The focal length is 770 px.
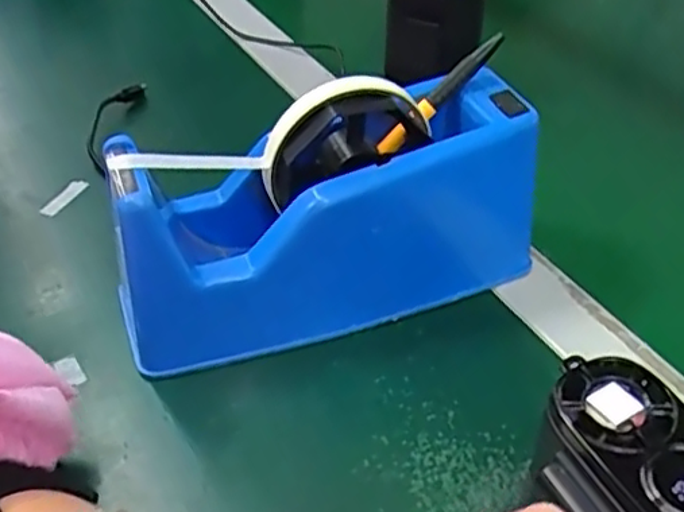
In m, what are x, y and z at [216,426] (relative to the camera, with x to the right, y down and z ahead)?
(-0.055, 0.075, 0.336)

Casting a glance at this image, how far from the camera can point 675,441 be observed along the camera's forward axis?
0.228 metres

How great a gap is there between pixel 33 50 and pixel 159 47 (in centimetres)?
11.8

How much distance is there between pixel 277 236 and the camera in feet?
1.114

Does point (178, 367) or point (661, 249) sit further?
point (661, 249)

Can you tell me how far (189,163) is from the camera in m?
0.337

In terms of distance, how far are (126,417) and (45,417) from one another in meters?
0.072

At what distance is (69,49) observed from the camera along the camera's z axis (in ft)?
2.316

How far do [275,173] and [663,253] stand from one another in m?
0.310

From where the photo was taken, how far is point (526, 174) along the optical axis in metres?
0.371

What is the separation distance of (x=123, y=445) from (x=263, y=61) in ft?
1.385

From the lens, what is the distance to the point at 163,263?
0.324m

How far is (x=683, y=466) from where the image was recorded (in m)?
0.222

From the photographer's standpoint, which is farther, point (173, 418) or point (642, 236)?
point (642, 236)

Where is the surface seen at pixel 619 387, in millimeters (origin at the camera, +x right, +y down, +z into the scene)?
(87, 41, 244)

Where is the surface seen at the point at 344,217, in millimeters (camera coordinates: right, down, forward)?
(1, -17, 340)

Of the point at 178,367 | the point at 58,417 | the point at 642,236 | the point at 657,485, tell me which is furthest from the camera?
the point at 642,236

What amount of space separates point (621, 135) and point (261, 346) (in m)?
0.360

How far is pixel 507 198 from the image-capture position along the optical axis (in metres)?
0.375

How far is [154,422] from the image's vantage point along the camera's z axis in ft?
1.091

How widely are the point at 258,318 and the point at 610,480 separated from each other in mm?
175

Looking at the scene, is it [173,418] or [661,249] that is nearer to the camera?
[173,418]

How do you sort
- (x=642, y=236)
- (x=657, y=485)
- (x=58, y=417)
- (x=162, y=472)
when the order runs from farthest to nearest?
(x=642, y=236)
(x=162, y=472)
(x=58, y=417)
(x=657, y=485)
